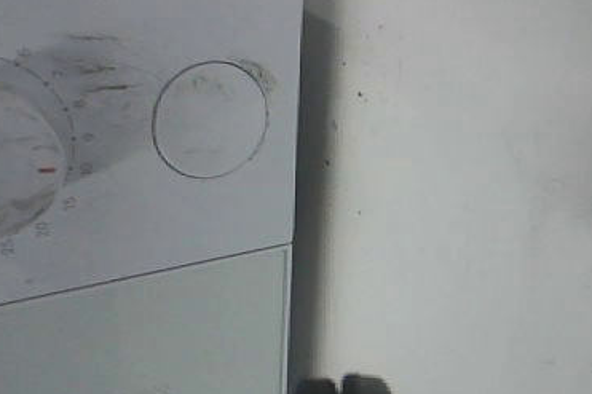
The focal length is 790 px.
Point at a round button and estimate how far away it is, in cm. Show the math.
Location: (209, 120)
Opposite edges: (210, 61), (210, 177)
Span in pixels = 177 − 61 = 116 px
Real span ≈ 3.5 cm
Depth = focal length × real span ÷ span in pixels = 790 × 3.5 ÷ 116 = 23.8 cm
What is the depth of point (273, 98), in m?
0.241
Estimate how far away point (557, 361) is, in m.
0.191
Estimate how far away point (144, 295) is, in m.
0.247
